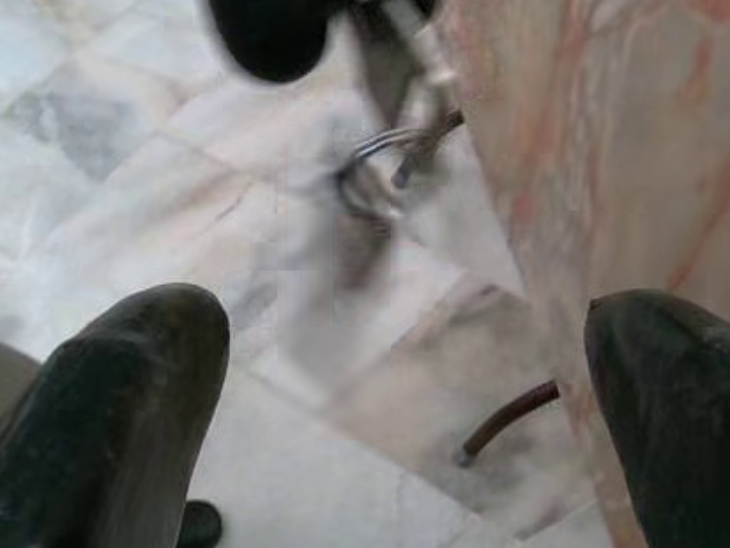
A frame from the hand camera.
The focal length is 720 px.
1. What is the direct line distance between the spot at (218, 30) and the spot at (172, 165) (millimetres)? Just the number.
1127
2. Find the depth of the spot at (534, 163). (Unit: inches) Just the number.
28.5
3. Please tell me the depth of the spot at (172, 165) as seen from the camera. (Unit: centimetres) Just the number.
118.4
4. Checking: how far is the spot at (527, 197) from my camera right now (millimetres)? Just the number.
741
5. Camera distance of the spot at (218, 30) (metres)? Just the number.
0.105
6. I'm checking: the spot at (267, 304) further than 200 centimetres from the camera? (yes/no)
No
